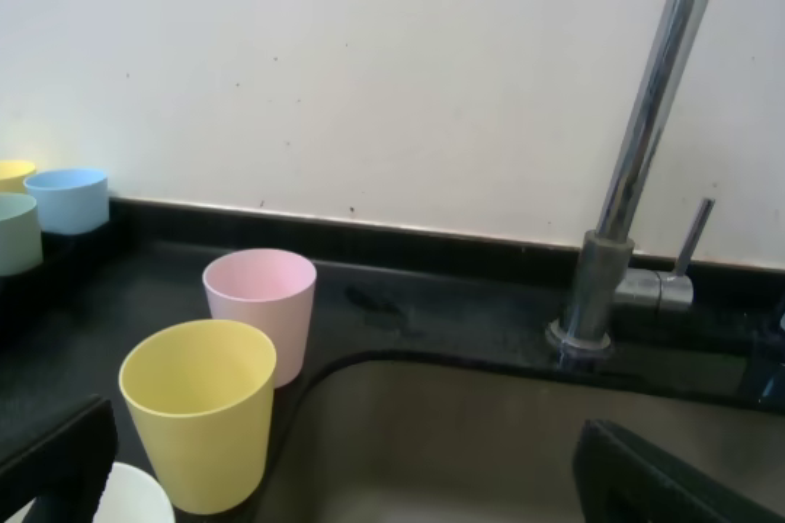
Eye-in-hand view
(1) Scanning the image from left to right, would you reach the yellow cup near [196, 371] after or before the gripper?
A. after
B. before
Solution: B.
(2) If a bug swapped left and right in a detector, which object would it wrongly call the left one, the slightly white cup near [135, 501] or the pink cup near [258, 281]?
A. the pink cup
B. the slightly white cup
Solution: A.
(3) Which gripper side, right or left, should face away from the slightly white cup near [135, 501] for a sideways push, as the camera sees it?
A. left
B. right
Solution: B.
(4) Starting from the middle of the photo, should the arm slide left or right to avoid the pink cup near [258, 281]?
A. right
B. left
Solution: A.
